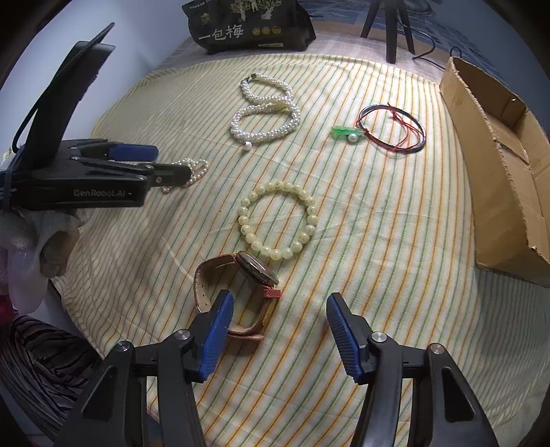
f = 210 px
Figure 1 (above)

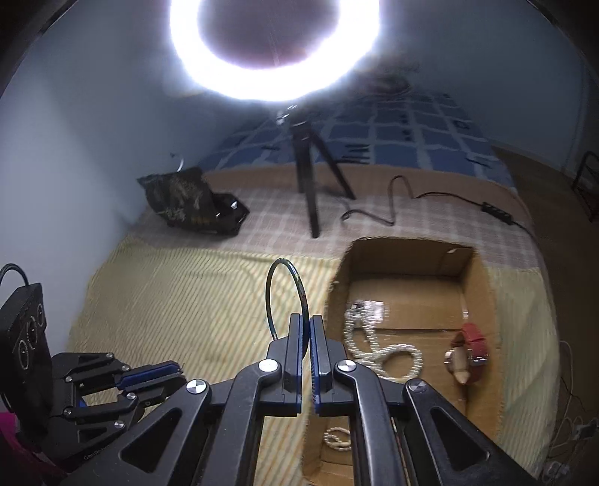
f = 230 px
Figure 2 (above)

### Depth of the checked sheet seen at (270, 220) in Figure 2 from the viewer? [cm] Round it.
41 centimetres or so.

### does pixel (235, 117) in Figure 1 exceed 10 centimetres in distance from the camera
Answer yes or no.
Yes.

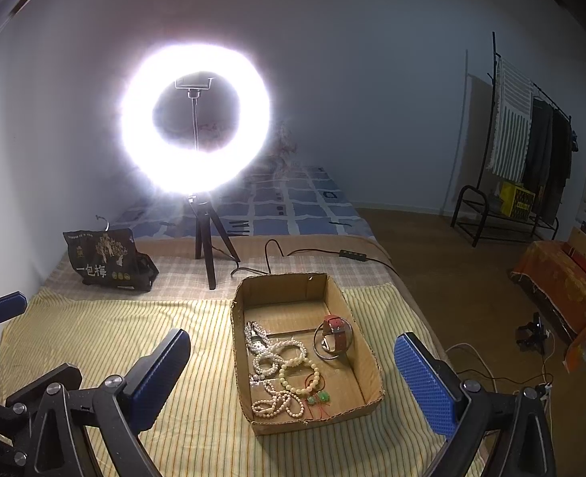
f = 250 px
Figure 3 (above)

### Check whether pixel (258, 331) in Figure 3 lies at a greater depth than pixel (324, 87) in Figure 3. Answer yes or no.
No.

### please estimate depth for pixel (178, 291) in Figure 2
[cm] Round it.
It's roughly 36 centimetres from the lens.

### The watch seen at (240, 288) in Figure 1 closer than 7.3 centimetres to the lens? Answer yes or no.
No.

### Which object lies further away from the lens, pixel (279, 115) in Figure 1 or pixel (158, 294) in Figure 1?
Pixel (279, 115) in Figure 1 is farther.

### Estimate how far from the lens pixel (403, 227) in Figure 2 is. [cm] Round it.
Pixel (403, 227) in Figure 2 sits about 34 centimetres away.

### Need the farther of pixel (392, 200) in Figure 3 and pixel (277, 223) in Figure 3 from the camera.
I think pixel (392, 200) in Figure 3.

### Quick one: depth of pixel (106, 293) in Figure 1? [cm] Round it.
Looks like 16 centimetres.

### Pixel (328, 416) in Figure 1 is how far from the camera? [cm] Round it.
Around 10 centimetres.

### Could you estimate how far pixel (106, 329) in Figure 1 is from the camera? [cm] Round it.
About 15 centimetres.

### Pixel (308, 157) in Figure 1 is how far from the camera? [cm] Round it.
Around 16 centimetres.

